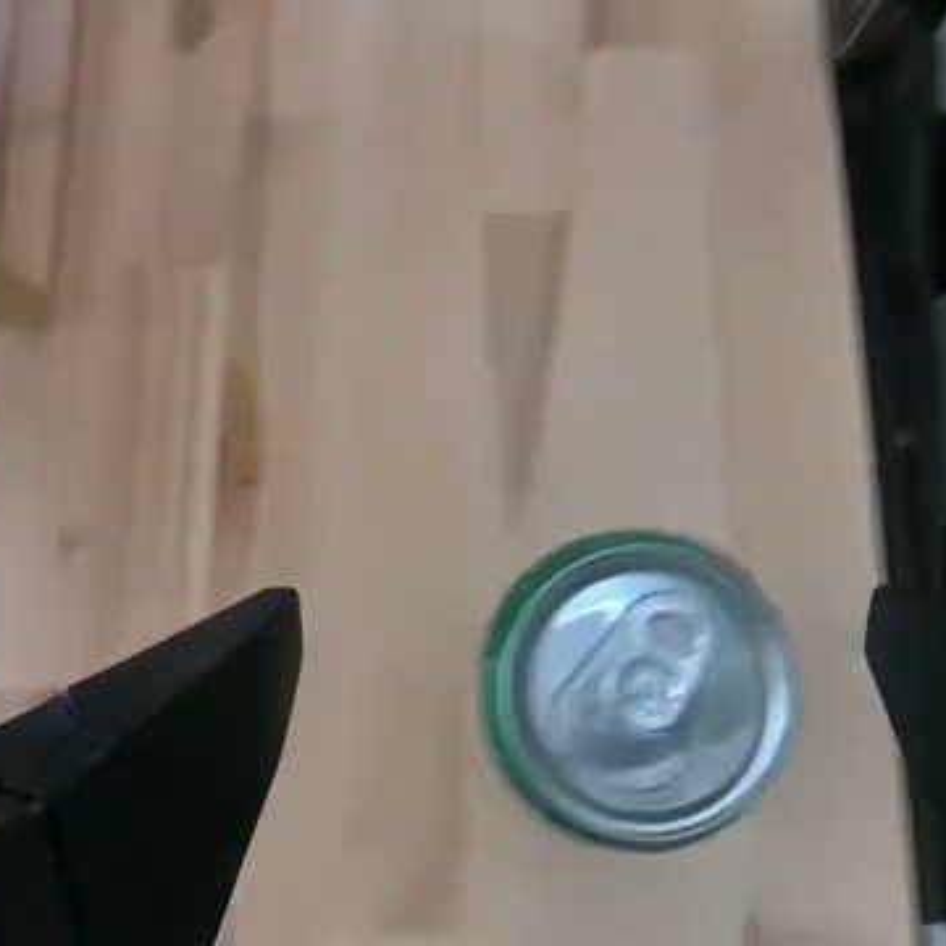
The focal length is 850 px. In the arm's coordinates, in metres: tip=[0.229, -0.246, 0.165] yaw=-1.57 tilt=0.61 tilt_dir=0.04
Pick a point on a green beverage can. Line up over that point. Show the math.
Green beverage can: pixel (642, 689)
Where the gripper would land: (576, 655)
Error right in the image ≈ 0.012 m
Error up in the image ≈ -0.007 m
Image right, in the arm's axes = (cos(yaw), sin(yaw)) = (cos(-1.57), sin(-1.57)) = (0.001, -1.000)
Image up, in the arm's axes = (-sin(yaw), cos(yaw)) = (1.000, 0.001)
Move = error right × image right + error up × image up = 0.012 × (0.001, -1.000) + (-0.007) × (1.000, 0.001) = (-0.007, -0.012) m
Goal = tip + move = (0.229, -0.246) + (-0.007, -0.012) = (0.222, -0.258) m
Length of the move = √((-0.007)² + (-0.012)²) = 0.014 m
Lined up before the move (within 0.02 m)? 0.014 < 0.02, so yes
